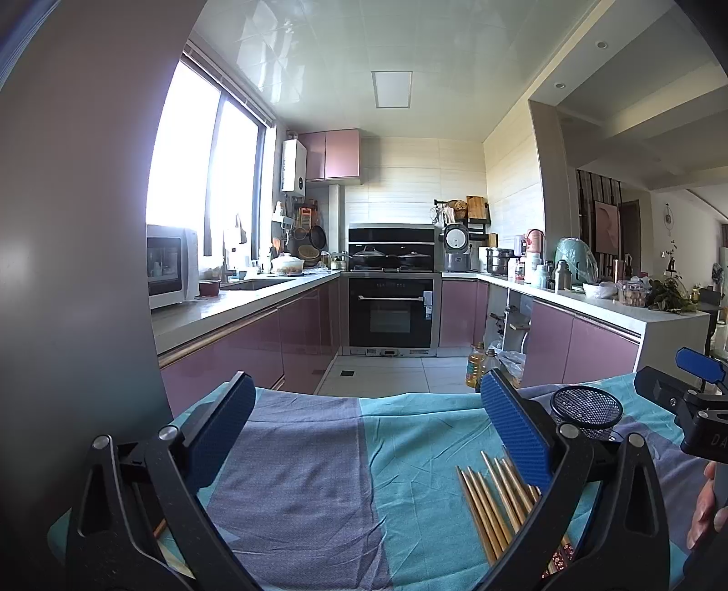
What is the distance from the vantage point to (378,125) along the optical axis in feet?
8.207

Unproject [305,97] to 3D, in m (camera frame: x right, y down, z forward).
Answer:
(-0.506, -1.637, 1.877)

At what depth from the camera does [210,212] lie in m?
1.600

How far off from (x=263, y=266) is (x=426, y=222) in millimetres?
1736

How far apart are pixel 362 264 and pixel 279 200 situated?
100.0 cm

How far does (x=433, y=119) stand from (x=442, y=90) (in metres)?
0.569

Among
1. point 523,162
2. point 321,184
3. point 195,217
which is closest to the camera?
point 195,217

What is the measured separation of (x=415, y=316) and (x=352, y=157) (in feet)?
5.553

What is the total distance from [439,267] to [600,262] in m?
2.441

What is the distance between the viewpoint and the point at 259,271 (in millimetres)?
2195

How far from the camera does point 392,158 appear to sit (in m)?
2.832

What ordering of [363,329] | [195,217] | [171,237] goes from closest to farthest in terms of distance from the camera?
1. [171,237]
2. [195,217]
3. [363,329]

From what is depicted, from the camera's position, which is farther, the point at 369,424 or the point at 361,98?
the point at 361,98

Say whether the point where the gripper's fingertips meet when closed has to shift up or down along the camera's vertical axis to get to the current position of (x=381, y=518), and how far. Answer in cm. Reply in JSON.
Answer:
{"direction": "down", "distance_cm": 17.4}

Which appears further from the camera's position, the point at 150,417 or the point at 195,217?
the point at 195,217

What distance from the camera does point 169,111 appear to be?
3.257 ft

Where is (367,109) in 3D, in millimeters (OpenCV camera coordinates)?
(17, -1668, 2138)

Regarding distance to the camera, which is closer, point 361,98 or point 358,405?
point 358,405

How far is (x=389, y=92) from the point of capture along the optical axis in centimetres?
184.2

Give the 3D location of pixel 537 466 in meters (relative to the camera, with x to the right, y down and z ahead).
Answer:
(0.050, 0.050, 0.059)

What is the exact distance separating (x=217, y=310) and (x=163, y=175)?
0.995 metres

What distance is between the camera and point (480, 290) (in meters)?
2.348

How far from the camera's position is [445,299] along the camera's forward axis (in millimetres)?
2460

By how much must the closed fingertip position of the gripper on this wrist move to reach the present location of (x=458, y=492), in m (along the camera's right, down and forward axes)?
(0.097, 0.171, 0.096)

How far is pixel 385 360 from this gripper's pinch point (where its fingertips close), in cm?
244.2

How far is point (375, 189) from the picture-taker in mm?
2903

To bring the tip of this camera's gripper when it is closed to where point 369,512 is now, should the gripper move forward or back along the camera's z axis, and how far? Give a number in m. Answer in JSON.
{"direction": "forward", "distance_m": 0.077}
